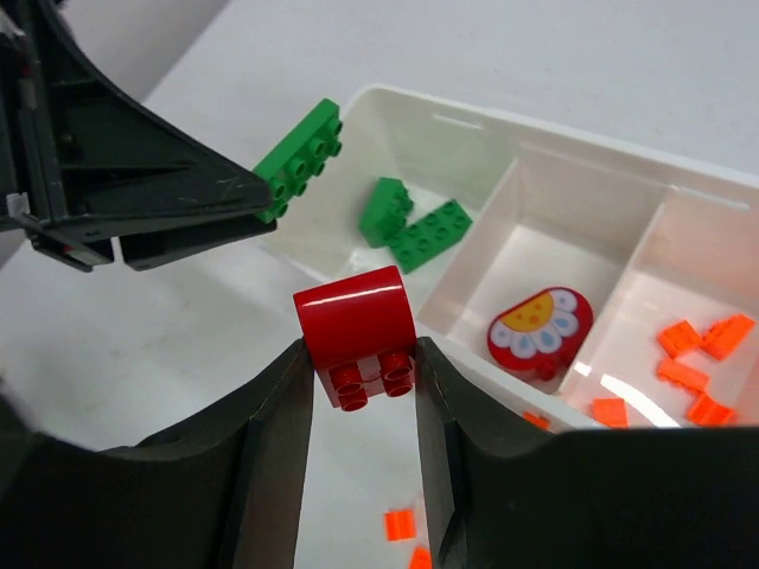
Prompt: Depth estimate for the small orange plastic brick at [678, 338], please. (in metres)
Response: Close to 0.265 metres.

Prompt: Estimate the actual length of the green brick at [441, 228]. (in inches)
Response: Roughly 2.4 inches.

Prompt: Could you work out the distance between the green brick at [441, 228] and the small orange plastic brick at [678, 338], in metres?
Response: Around 0.167 metres, point to point.

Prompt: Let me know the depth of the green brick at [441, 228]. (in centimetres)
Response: Roughly 34.8 centimetres.

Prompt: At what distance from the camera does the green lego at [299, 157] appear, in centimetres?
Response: 22.2 centimetres or so.

